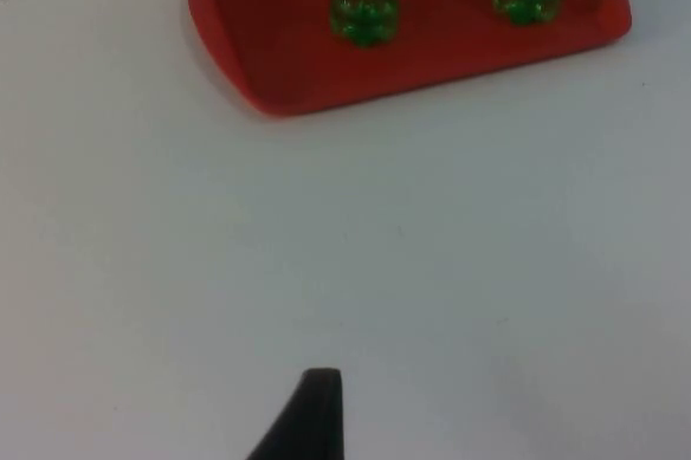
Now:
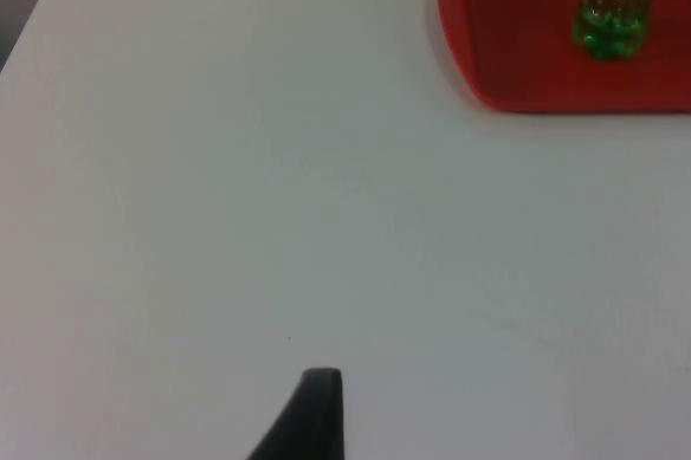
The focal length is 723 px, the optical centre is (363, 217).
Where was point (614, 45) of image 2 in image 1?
[374, 30]
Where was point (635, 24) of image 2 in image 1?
[387, 6]
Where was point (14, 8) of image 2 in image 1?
out of view
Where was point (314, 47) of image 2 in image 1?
[73, 93]
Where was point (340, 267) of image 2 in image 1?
[156, 318]
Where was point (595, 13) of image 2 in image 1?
[348, 3]
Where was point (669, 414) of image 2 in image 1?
[501, 365]
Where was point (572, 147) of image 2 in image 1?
[358, 136]
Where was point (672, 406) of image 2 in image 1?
[502, 357]
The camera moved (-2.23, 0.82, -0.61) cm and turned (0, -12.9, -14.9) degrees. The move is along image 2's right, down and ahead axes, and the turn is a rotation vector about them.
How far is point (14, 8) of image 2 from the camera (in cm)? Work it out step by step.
Match in image 1: out of view, so can't triangulate
Depth ≈ 78.2 cm
